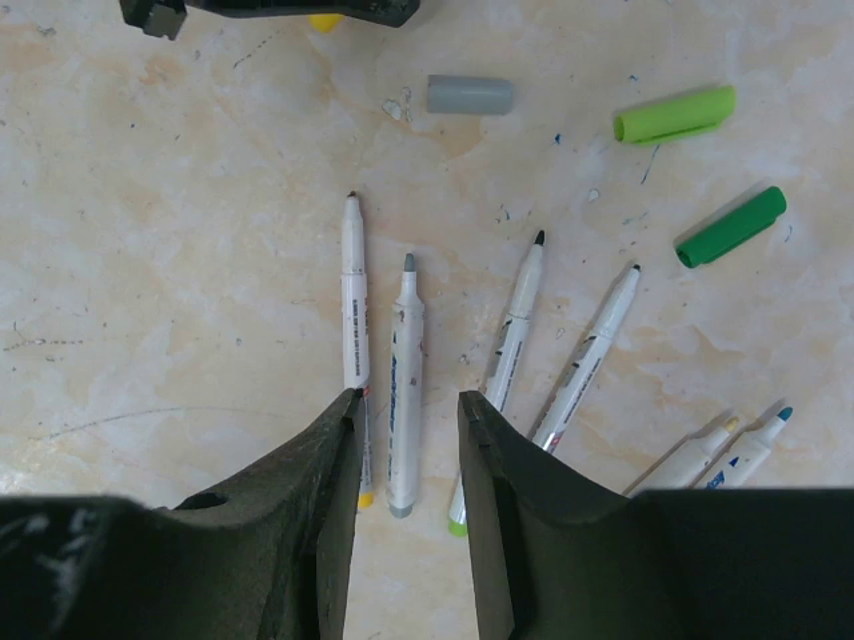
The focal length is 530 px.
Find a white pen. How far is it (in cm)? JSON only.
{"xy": [407, 312], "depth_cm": 20.3}
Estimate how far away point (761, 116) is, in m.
0.20
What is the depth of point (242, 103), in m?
0.19
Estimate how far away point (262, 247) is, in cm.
20.6
